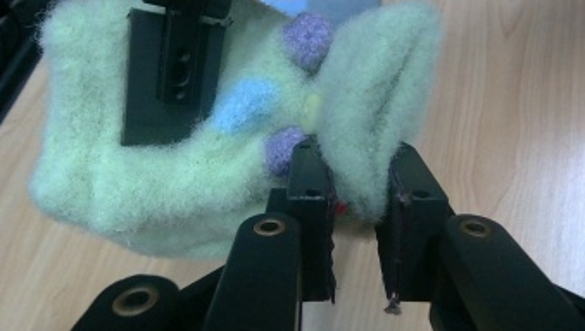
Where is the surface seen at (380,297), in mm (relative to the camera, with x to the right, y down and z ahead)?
(49, 74, 208)

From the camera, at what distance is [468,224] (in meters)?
0.07

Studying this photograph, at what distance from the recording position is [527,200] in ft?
0.65

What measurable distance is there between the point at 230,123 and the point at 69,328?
268 mm

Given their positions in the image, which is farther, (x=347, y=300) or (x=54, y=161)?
(x=347, y=300)

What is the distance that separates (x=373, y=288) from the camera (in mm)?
211

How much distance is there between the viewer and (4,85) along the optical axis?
5.357ft

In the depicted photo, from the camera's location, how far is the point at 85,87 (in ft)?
0.35

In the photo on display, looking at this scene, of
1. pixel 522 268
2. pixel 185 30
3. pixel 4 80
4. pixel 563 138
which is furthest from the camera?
pixel 4 80

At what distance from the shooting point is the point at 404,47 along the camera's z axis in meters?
0.08

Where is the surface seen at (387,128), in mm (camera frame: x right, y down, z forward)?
(22, -9, 87)

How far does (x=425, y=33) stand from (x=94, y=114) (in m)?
0.09

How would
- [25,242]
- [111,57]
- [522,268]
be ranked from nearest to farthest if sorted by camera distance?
[522,268] → [111,57] → [25,242]

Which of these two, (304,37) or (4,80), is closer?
(304,37)

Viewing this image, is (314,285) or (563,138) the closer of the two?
(314,285)

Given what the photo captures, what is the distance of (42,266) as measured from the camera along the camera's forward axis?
12.35 inches

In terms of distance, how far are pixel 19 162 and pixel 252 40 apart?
387 mm

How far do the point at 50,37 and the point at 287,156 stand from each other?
2.84 inches

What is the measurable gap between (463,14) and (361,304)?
0.691ft

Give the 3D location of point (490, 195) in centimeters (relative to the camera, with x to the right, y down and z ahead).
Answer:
(11.3, 1.7, 20.7)

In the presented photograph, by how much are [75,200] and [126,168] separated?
0.02 m

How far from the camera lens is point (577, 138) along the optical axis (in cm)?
20.1

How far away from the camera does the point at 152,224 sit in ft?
0.37
